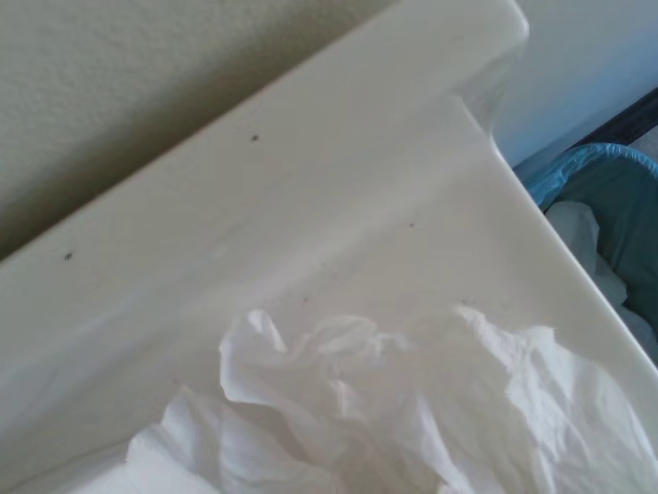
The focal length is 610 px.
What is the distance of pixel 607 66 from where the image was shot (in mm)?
441

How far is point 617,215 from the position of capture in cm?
70.8

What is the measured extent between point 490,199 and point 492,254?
1.5cm

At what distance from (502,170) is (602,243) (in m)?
0.671

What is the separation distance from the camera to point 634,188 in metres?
0.648

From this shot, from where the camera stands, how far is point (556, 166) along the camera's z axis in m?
0.620

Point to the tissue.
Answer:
(412, 411)

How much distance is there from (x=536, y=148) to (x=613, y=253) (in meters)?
0.241

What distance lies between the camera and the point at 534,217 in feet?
0.545

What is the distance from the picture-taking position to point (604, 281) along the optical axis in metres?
0.794

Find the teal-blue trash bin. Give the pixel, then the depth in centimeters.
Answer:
(608, 181), 66.9 centimeters

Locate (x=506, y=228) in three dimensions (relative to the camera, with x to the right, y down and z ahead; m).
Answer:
(0.046, -0.006, 0.169)

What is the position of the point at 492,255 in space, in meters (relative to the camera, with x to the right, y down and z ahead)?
(0.043, 0.001, 0.171)

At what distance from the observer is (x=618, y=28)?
0.353 metres

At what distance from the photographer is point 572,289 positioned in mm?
164
